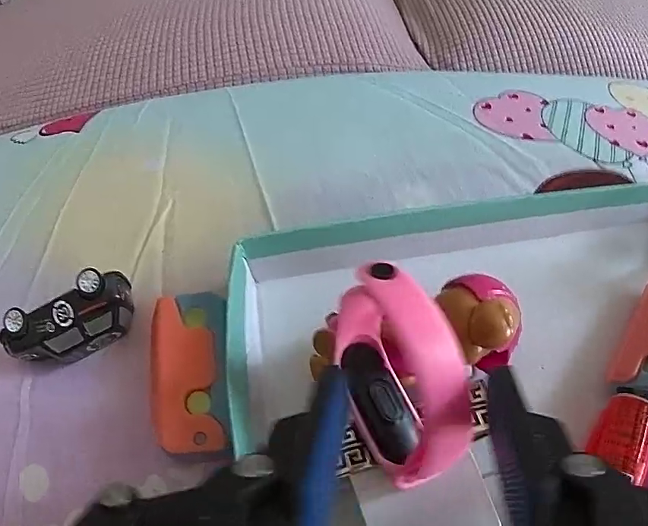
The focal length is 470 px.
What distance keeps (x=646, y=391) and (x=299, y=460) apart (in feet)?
0.488

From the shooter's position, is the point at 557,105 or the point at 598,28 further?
the point at 598,28

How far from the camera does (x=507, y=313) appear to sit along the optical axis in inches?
6.21

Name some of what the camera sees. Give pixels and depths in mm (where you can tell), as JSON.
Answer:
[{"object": "tray", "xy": [492, 210], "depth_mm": 204}, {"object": "pink watch", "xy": [408, 369]}]

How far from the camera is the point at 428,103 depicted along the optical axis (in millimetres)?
294

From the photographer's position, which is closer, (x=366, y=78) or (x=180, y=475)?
(x=180, y=475)

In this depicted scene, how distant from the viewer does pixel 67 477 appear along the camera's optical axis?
0.568ft

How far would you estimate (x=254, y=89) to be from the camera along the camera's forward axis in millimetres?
319

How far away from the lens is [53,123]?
32.5cm

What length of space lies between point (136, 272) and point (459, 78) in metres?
0.258

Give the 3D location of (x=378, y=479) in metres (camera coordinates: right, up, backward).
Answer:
(0.016, -0.071, -0.141)

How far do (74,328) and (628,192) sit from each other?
0.279 m

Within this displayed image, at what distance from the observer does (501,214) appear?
0.206 metres

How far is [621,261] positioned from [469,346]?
11.7cm

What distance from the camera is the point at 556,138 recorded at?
0.872 ft

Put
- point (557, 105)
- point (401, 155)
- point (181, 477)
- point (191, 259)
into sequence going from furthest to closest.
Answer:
point (557, 105)
point (401, 155)
point (191, 259)
point (181, 477)

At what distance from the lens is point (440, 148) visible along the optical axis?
0.867 ft

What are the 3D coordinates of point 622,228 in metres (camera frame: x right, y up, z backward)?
(0.163, 0.019, -0.219)
